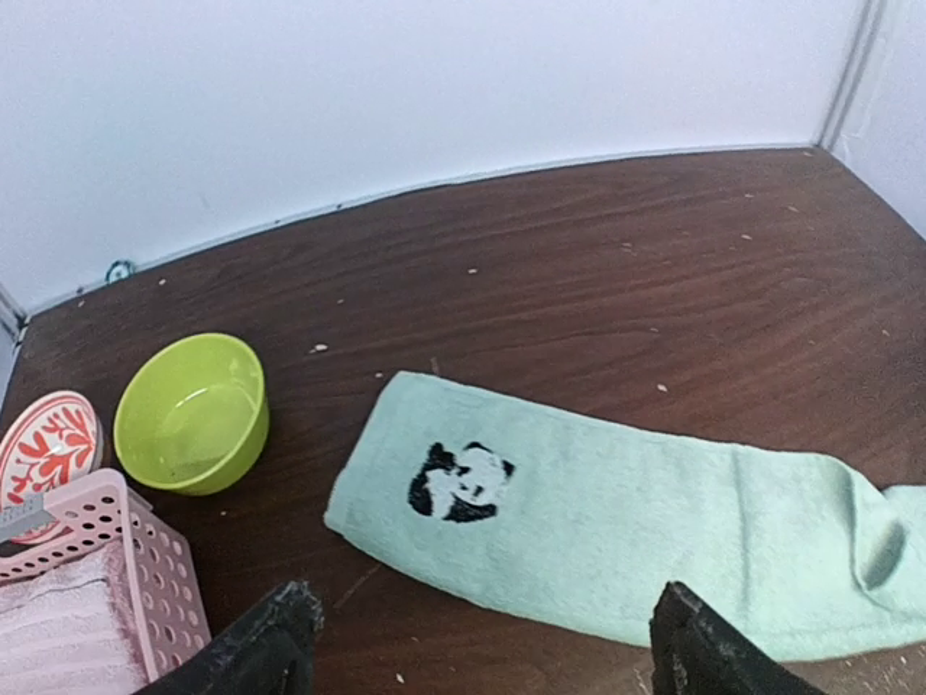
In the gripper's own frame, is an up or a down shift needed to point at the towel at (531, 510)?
down

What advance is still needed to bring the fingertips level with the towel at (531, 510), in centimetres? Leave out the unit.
15.5

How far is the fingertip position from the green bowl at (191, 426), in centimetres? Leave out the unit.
28.9

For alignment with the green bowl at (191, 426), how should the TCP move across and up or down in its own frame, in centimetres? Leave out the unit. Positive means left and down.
20.2, 7.8

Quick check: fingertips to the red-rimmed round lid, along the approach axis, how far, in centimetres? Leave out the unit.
15.6

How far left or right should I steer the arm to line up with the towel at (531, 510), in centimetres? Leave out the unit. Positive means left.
-3.1

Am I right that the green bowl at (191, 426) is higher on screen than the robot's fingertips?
yes

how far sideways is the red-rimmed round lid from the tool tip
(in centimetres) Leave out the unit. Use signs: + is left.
32.6

